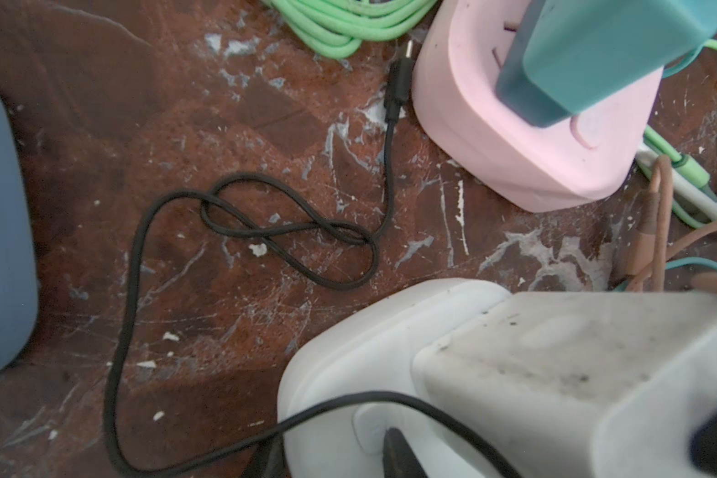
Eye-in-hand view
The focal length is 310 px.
**Question:** If this image were projected onto a thin screen and watched from in front of the screen, would the teal plug seen at <609, 47> appear to the left or right of the white socket seen at <325, 361>?
**Answer:** right

**Question:** Suppose the gripper picks items starting from the bottom of the frame and working up. Which of the teal plug seen at <609, 47> or the white socket seen at <325, 361> does it pick second?
**Answer:** the teal plug

**Question:** In image pixel coordinates, with x growing rightward, does the teal plug seen at <609, 47> have a smaller x value than the white socket seen at <325, 361>?
**Answer:** no

